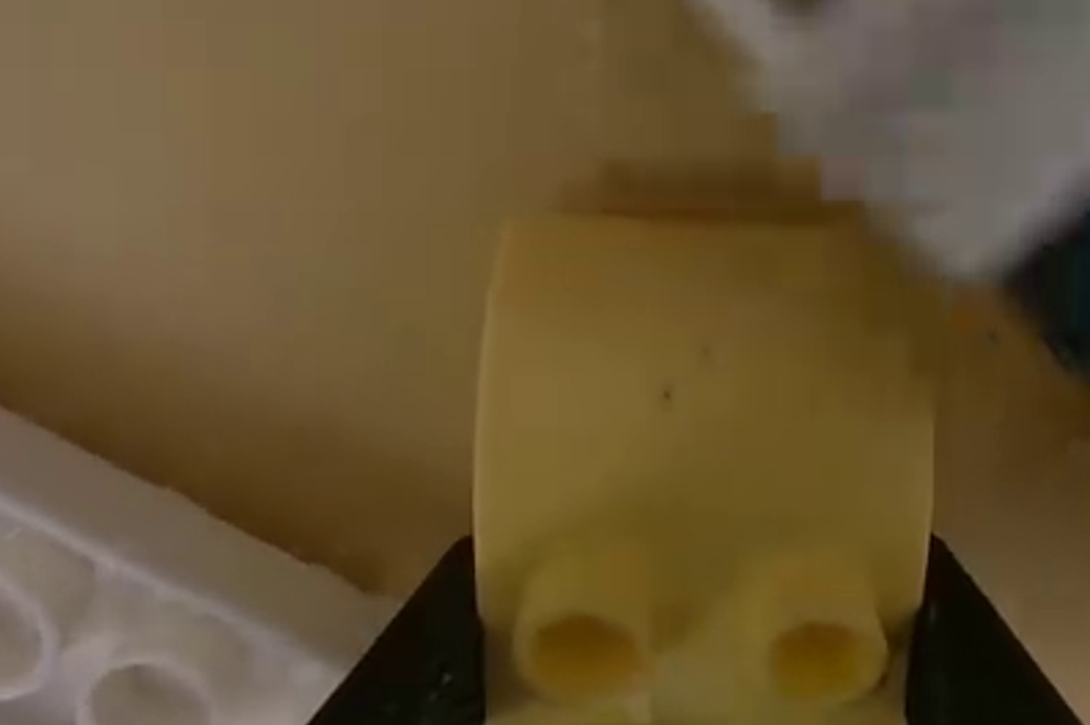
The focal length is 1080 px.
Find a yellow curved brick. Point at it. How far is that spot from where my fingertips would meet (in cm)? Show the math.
Where the fingertips would meet: at (674, 600), depth ≈ 9.5 cm
Yellow curved brick: at (704, 424), depth ≈ 7.4 cm
Ahead = object depth - fingertip depth = 7.4 - 9.5 = -2.1 cm
Right of the fingertips ≈ 0.2 cm
Down from the fingertips ≈ -2.0 cm
Total distance = √(ahead² + right² + down²) = √((-2.1)² + 0.2² + (-2.0)²) = 2.9 cm
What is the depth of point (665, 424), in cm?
7.4
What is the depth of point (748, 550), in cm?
7.3
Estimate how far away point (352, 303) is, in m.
0.095
